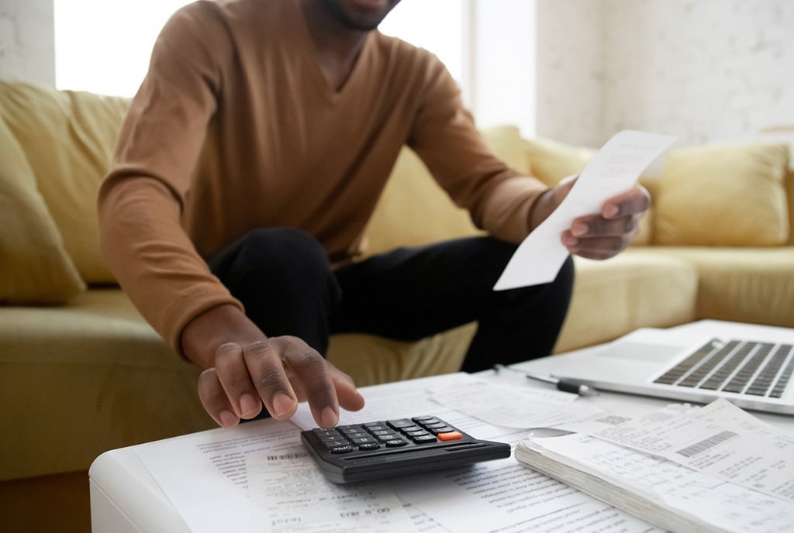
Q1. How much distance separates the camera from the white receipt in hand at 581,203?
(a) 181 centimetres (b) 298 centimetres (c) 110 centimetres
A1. c

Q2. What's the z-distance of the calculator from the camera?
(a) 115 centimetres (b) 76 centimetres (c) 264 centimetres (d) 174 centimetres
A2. b

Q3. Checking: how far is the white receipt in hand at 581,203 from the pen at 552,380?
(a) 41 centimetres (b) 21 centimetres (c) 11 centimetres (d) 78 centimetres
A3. b

